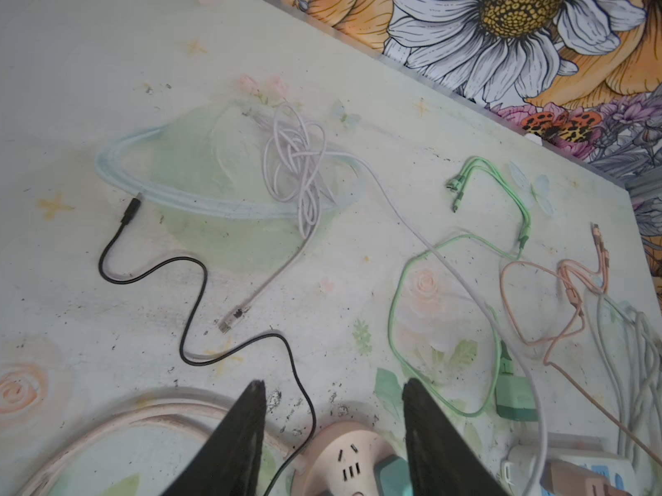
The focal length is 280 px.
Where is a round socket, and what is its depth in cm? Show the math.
Location: (345, 446)
Opposite edges: (297, 458), (385, 458)
Span in the image = 385 - 297 = 88 px
True span: about 7.7 cm
Depth = focal length * true span / span in the image = 280 * 7.7 / 88 = 24.5 cm
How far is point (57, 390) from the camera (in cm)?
20.4
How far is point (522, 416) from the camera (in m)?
0.322
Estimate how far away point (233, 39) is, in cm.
35.1
